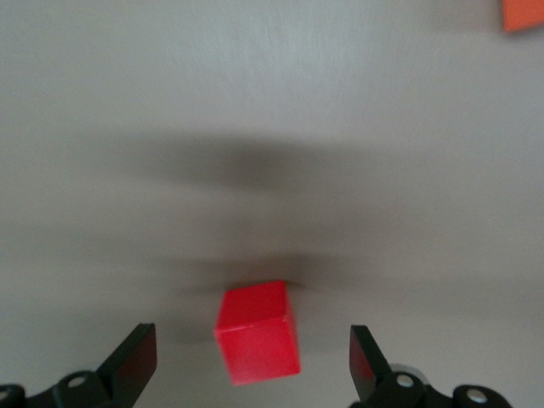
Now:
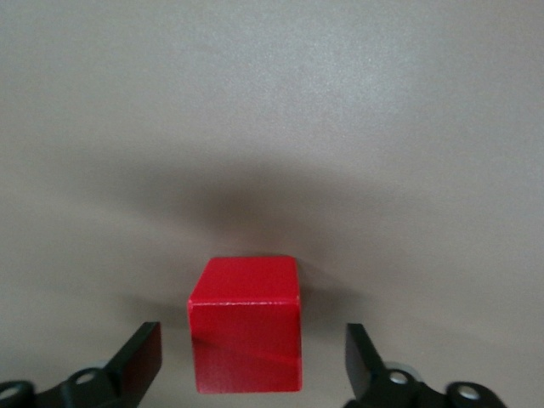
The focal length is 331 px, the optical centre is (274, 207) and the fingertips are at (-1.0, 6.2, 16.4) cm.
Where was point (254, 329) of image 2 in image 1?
[260, 343]
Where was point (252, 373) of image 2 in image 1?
[265, 370]
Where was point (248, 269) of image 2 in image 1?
[252, 297]
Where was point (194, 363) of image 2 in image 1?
[226, 370]
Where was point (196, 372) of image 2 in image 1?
[229, 375]
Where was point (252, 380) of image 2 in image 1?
[266, 375]
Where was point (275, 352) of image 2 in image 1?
[277, 354]
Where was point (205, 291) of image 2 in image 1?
[224, 320]
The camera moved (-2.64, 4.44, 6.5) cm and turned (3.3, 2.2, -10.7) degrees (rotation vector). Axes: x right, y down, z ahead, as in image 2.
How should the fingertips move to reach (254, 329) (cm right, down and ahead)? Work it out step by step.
Same point in image 1: (260, 343)
Lens distortion: small
With the camera's turn undone = (260, 343) rotated by (-3.3, -2.2, 10.7) degrees = (219, 360)
Shift in x = 219 − 254 = -35 px
Pixels from centre = 219 − 274 = -55 px
Depth = (focal length × move right − pixels from centre × move ahead) / shift = (331 × (-2.64) − (-55) × 6.5) / (-35) = (-873.84 − (-357.5)) / (-35) = -516.34 / (-35) = 14.8 cm
Right of the camera = (x − centre x) × depth / focal length = (254 − 274) × 14.8 / 331 = -0.9 cm
Down from the camera = (y − centre y) × depth / focal length = (329 − 207) × 14.8 / 331 = 5.5 cm
Offset = (right, down, depth) − fingertips = (-0.9, 5.5, 14.8) − (-1.0, 6.2, 16.4) = (0.1, -0.7, -1.6) cm
Between the fingers? yes
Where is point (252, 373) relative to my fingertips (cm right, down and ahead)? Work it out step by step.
Same point in image 1: (265, 370)
Lens distortion: small
With the camera's turn undone = (265, 370) rotated by (-3.3, -2.2, 10.7) degrees = (219, 389)
Shift in x = 219 − 252 = -33 px
Pixels from centre = 219 − 274 = -55 px
Depth = (focal length × move right − pixels from centre × move ahead) / shift = (331 × (-2.64) − (-55) × 6.5) / (-33) = (-873.84 − (-357.5)) / (-33) = -516.34 / (-33) = 15.6 cm
Right of the camera = (x − centre x) × depth / focal length = (252 − 274) × 15.6 / 331 = -1.0 cm
Down from the camera = (y − centre y) × depth / focal length = (373 − 207) × 15.6 / 331 = 7.8 cm
Offset = (right, down, depth) − fingertips = (-1.0, 7.8, 15.6) − (-1.0, 6.2, 16.4) = (0.0, 1.6, -0.8) cm
Between the fingers? maybe
